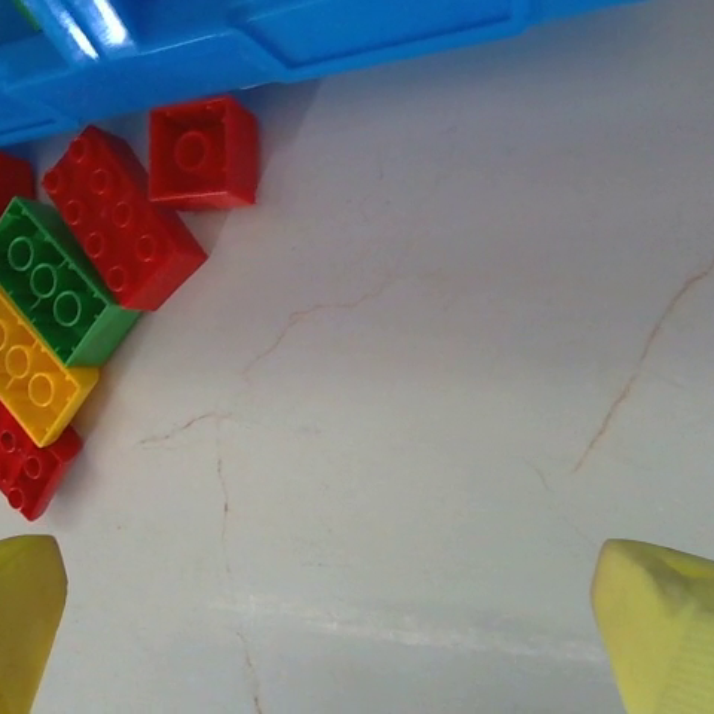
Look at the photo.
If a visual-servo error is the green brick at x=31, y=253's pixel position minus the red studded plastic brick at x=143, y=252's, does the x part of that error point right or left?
left
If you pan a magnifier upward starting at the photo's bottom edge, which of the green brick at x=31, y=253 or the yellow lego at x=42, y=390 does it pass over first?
the yellow lego
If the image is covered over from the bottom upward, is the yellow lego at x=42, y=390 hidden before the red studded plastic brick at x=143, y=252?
yes
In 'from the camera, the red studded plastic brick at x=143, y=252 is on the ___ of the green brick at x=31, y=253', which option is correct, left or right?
right
